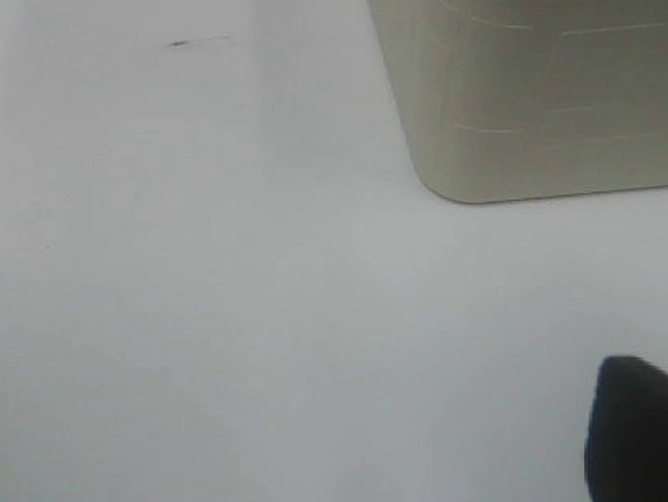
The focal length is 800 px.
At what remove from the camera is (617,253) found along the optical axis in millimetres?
438

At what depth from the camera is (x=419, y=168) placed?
1.490ft

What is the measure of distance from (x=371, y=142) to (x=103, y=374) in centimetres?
20.5

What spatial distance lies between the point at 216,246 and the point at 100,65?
0.171 m

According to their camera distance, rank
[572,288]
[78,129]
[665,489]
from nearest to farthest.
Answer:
[665,489] → [572,288] → [78,129]

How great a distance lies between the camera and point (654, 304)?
0.420 meters

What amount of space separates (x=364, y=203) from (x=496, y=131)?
0.090m

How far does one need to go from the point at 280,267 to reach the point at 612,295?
6.69 inches

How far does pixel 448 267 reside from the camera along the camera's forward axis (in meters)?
0.429

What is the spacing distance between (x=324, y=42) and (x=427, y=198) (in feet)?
0.483

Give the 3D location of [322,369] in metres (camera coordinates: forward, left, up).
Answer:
(0.391, 0.006, -0.057)

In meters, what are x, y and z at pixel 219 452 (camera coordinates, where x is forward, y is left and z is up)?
(0.365, 0.051, -0.090)

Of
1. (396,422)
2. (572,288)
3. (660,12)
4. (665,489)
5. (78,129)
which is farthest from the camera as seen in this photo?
(78,129)

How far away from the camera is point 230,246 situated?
0.432m

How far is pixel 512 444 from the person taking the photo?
1.225ft

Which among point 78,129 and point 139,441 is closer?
point 139,441

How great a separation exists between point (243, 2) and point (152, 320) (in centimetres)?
26.2

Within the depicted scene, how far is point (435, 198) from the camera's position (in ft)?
1.497

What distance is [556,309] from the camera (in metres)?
0.416

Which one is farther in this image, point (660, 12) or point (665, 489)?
point (660, 12)

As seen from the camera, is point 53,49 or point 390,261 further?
point 53,49

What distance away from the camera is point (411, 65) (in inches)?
16.58

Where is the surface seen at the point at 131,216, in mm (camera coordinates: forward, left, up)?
(442, 113, 19)
